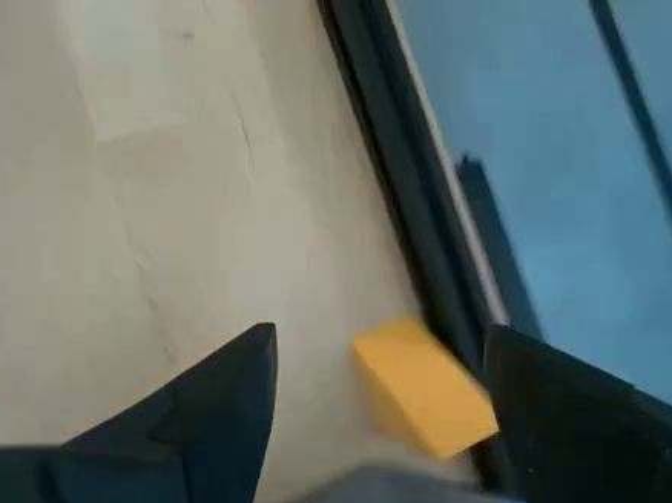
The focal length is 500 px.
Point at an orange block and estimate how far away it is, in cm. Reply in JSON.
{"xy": [430, 404], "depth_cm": 17.9}
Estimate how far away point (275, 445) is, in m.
0.19
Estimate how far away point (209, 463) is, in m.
0.07
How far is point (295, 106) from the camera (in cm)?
20.9
